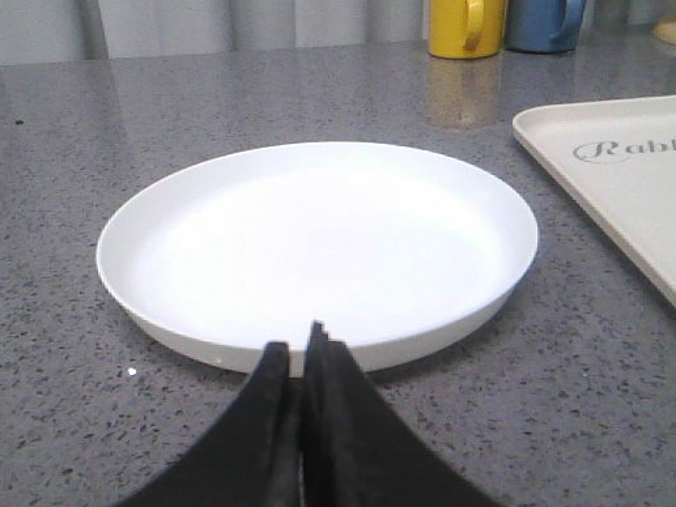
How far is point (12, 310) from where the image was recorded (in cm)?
25.9

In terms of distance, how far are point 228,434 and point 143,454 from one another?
12.0cm

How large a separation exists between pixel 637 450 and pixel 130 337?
0.566 ft

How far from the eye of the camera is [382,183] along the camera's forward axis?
340 mm

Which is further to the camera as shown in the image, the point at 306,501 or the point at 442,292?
the point at 442,292

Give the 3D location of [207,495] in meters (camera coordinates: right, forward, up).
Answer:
(-0.014, 0.068, -0.026)

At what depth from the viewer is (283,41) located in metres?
0.684

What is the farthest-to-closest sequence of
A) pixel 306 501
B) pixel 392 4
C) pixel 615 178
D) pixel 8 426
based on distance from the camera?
1. pixel 392 4
2. pixel 615 178
3. pixel 8 426
4. pixel 306 501

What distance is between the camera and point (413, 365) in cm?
22.1

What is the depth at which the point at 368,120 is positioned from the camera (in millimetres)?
460

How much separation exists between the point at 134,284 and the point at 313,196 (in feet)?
0.381

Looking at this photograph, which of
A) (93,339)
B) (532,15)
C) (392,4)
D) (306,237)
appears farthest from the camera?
(392,4)

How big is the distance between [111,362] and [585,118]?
332mm

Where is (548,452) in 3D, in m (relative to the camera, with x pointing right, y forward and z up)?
(0.059, 0.187, -0.056)

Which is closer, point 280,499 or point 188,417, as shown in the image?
point 280,499

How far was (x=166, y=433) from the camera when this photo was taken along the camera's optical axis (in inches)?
7.75

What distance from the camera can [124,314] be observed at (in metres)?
0.255

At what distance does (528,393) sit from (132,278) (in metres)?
0.157

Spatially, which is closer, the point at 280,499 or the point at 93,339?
the point at 280,499

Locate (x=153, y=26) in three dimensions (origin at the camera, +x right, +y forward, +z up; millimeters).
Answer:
(-191, 654, 235)

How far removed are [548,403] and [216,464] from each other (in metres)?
0.153

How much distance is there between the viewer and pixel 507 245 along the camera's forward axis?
0.272m

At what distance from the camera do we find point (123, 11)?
64.4cm
